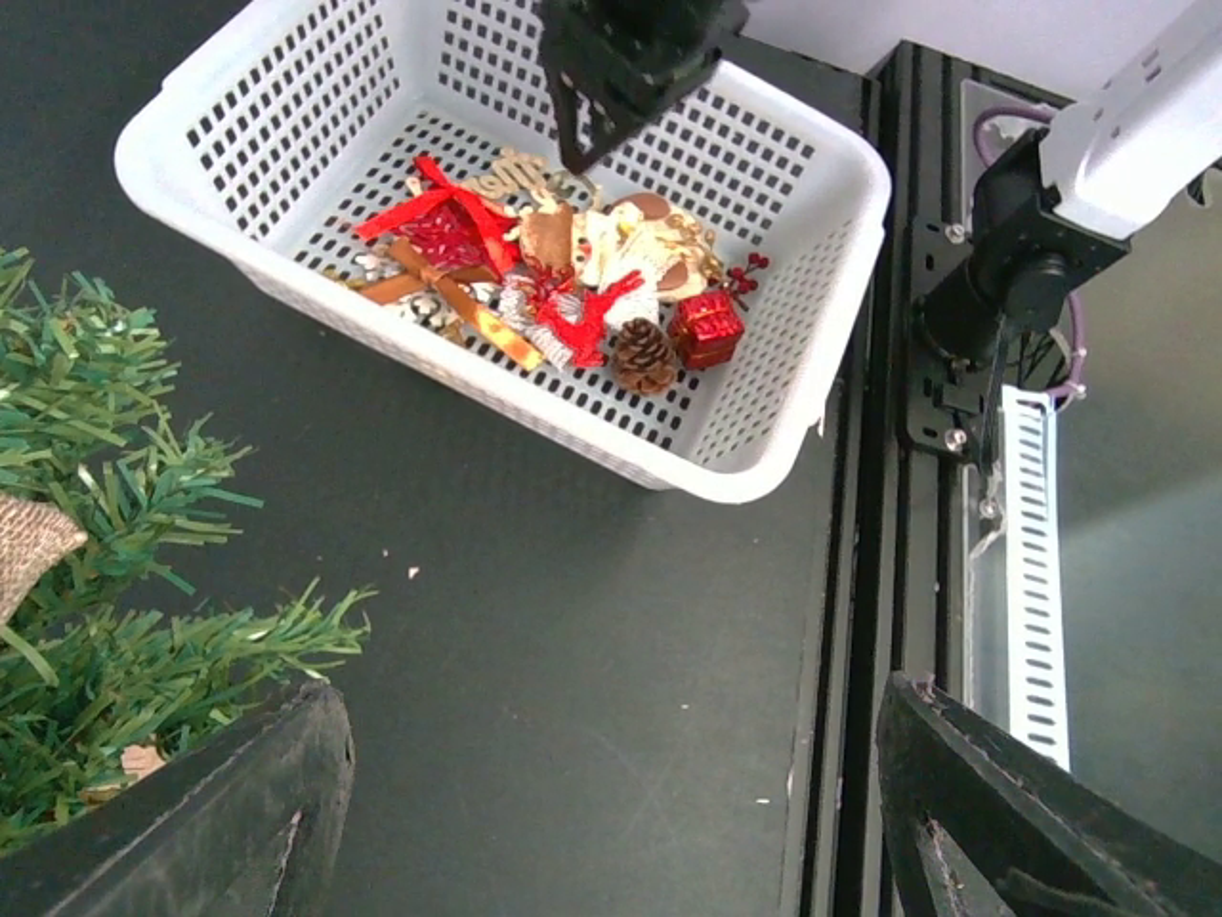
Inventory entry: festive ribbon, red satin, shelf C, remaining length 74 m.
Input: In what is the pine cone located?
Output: In the plastic basket
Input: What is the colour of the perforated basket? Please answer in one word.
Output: White
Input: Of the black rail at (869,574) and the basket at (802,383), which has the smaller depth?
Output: the basket
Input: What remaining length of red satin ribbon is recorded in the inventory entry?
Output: The recorded remaining length is 74 m.
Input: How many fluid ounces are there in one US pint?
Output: 16 US fluid ounces
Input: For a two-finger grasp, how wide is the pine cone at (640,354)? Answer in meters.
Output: roughly 0.044 metres
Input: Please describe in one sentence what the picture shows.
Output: A perforated plastic basket of festive ornaments rests on a dark surface beside artificial evergreen branches, with black gripper fingers in the foreground and robotic equipment nearby.
